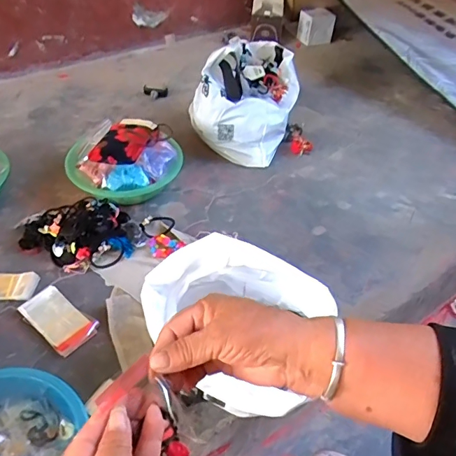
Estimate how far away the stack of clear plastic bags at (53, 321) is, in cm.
71.6
